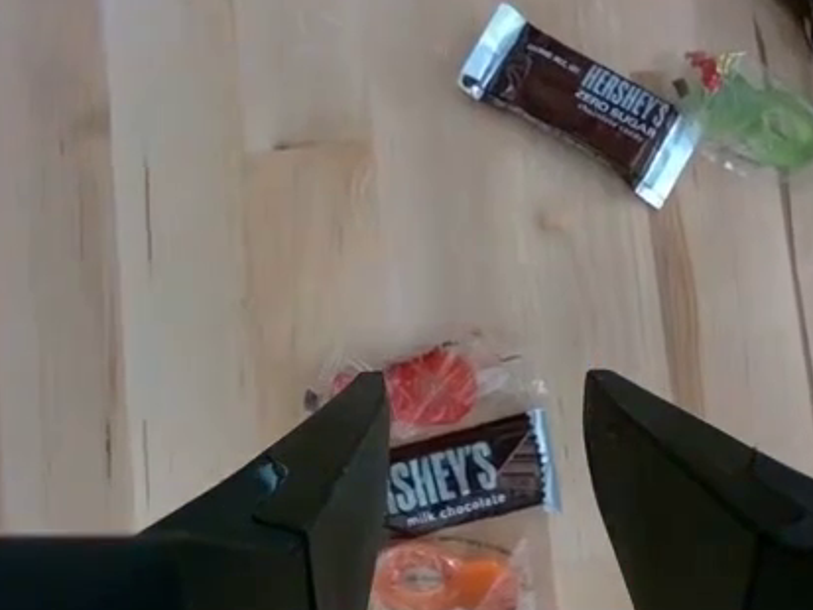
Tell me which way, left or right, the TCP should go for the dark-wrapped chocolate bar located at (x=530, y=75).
right
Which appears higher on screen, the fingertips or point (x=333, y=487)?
the fingertips
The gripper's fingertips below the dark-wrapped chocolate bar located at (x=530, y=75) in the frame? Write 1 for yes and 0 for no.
1
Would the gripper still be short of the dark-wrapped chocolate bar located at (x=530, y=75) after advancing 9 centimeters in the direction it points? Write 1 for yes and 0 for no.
1
